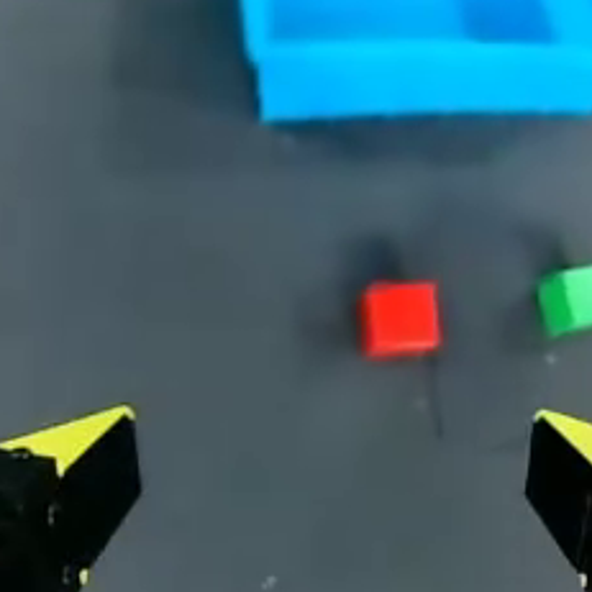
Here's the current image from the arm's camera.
[request] If you pull the red cube seen at (398, 311) toward the centre of the photo, on which side of it are you, right or left?
A. left
B. right
[reply] A
[request] If something struck the red cube seen at (398, 311) on its right as seen in the photo, would the red cube seen at (398, 311) move toward the middle or the edge of the frame?
A. the middle
B. the edge
[reply] A
